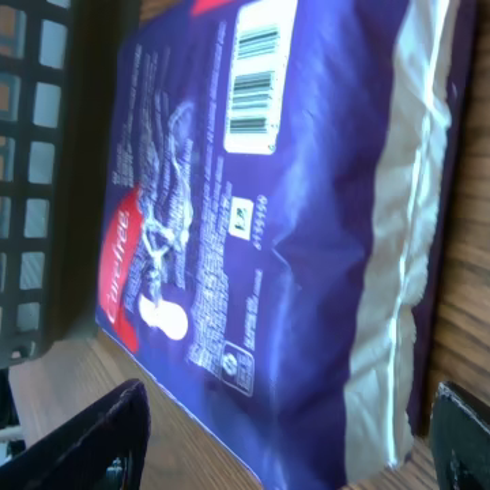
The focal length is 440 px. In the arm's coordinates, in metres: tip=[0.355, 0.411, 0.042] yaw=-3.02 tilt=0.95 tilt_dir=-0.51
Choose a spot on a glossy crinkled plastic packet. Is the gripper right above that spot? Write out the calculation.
Glossy crinkled plastic packet: pixel (289, 97)
Going straight down, the gripper lands at: (286, 405)
Error right in the picture ≈ 0.007 m
Error up in the picture ≈ 0.064 m
Picture right, in the arm's axes = (cos(yaw), sin(yaw)) = (cos(-3.02), sin(-3.02)) = (-0.993, -0.121)
Picture up, in the arm's axes = (-sin(yaw), cos(yaw)) = (0.121, -0.993)
Move = error right * picture right + error up * picture up = 0.007 * (-0.993, -0.121) + 0.064 * (0.121, -0.993) = (0.001, -0.064) m
Goal = tip + move = (0.355, 0.411) + (0.001, -0.064) = (0.356, 0.347) m
Length of the move = sqrt(0.001^2 + (-0.064)^2) = 0.064 m
Lined up (within 0.02 m)? 0.064 >= 0.02, so no
